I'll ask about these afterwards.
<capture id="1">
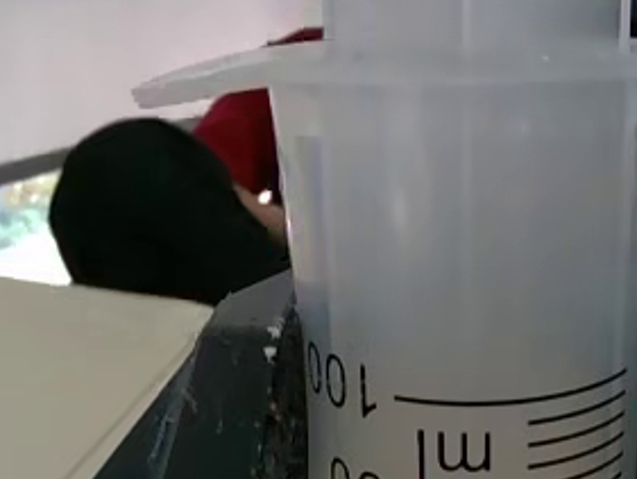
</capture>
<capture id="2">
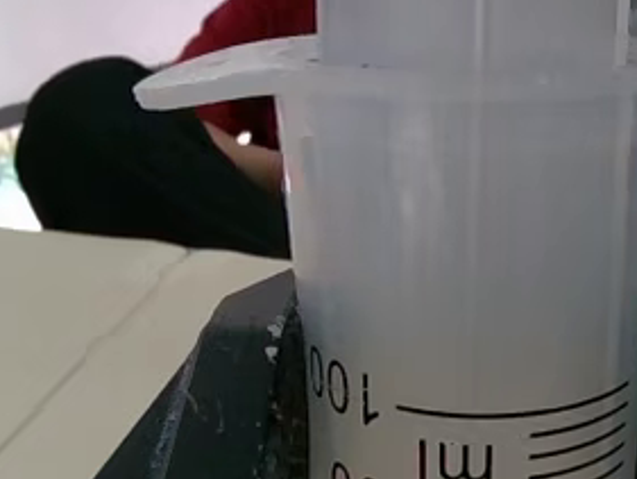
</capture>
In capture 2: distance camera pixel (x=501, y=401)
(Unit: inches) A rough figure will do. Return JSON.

{"value_in": 3}

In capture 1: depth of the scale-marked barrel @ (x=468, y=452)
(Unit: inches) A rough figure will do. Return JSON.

{"value_in": 3}

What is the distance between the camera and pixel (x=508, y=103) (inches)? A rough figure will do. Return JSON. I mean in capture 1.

{"value_in": 3}

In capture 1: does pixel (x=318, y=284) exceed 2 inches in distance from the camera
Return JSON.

{"value": true}

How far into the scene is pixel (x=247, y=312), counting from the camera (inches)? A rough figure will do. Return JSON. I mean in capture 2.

{"value_in": 3}

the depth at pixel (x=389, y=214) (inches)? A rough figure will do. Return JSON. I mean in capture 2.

{"value_in": 3}

